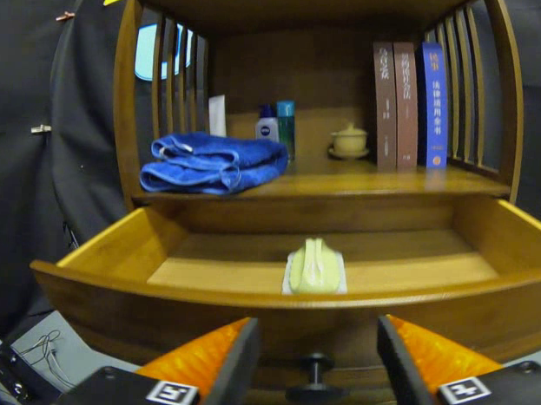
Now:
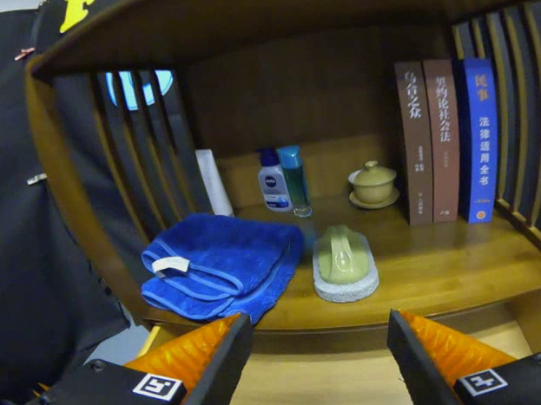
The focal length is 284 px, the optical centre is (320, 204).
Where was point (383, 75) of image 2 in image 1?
[366, 59]
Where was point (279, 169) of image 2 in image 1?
[274, 120]
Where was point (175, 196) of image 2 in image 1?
[186, 125]
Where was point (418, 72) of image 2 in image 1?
[389, 49]
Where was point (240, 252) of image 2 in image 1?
[238, 147]
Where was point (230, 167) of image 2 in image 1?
[233, 121]
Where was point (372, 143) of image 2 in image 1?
[352, 114]
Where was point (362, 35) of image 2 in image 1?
[356, 34]
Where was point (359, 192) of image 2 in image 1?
[337, 144]
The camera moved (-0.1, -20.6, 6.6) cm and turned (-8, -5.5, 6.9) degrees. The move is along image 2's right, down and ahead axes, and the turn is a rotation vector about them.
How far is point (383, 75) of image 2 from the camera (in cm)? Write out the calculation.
Match in image 1: (366, 59)
Lens distortion: too large to triangulate
Estimated depth ≈ 45.3 cm
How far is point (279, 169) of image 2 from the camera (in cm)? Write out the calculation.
Match in image 1: (274, 120)
Lens distortion: too large to triangulate
Estimated depth ≈ 49.4 cm
